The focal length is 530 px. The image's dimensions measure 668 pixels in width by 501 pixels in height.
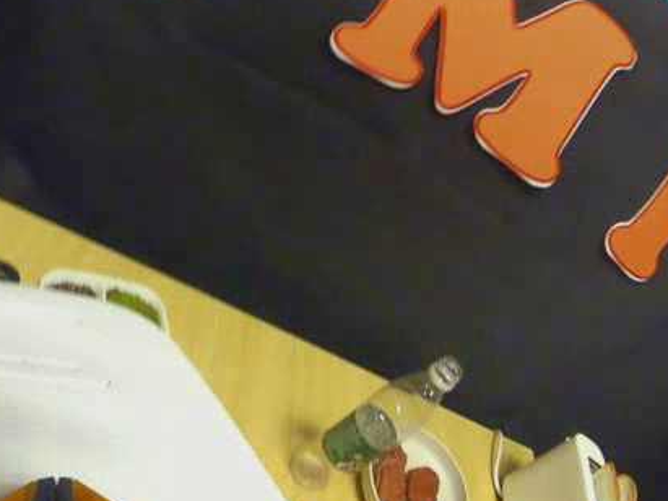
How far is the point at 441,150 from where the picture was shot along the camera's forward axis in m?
0.649

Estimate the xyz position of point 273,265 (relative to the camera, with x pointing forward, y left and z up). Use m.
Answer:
(0.739, 0.086, -0.025)

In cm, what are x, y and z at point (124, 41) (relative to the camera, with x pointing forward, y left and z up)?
(57.6, 23.4, 30.6)

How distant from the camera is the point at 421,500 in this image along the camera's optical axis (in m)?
0.600

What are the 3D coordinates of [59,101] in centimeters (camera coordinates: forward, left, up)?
(61.8, 35.6, 24.4)

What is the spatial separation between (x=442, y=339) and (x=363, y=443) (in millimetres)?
323

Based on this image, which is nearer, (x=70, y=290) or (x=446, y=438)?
(x=70, y=290)

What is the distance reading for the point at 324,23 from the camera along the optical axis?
0.566 m

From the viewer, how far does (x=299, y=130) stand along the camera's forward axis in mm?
636

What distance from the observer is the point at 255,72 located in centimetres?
59.7

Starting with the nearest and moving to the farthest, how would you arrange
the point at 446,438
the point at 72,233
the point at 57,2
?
the point at 57,2, the point at 72,233, the point at 446,438

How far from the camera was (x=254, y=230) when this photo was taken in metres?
0.709

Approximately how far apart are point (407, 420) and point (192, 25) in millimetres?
537

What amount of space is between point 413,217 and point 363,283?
0.132 m

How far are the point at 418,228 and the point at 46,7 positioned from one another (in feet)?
1.928

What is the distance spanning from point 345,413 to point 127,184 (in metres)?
0.465

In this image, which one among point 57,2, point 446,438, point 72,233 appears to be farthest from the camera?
point 446,438

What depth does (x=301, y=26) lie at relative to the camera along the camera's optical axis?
56.8 centimetres

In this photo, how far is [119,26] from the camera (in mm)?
566

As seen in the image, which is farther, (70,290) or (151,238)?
(151,238)

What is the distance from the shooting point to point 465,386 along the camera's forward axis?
0.805m

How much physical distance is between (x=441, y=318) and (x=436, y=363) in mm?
284
